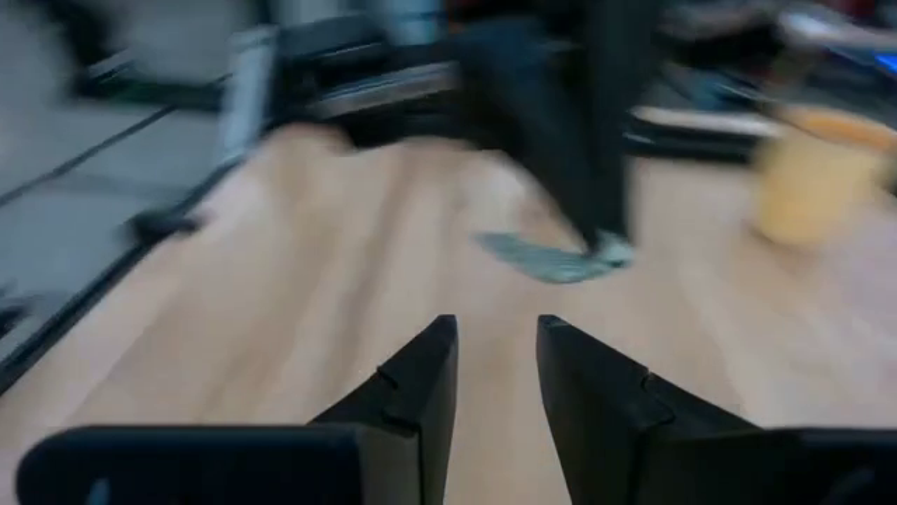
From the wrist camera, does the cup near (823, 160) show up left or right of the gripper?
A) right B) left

A) right

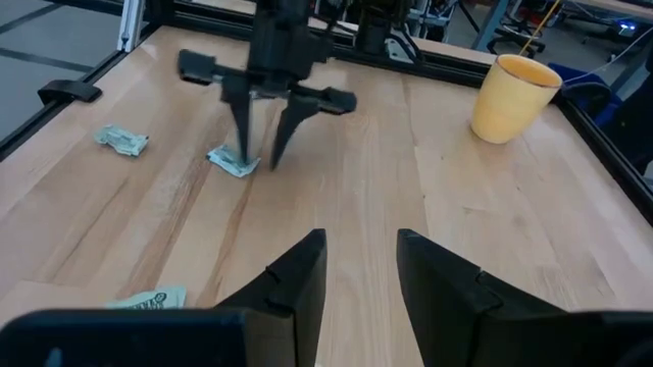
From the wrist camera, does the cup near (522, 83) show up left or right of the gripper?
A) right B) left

A) right

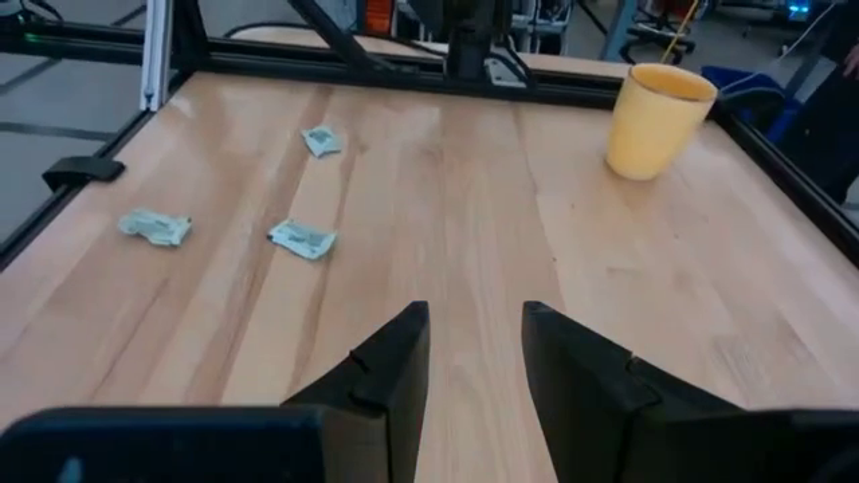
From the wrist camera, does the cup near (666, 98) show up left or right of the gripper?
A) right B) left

A) right

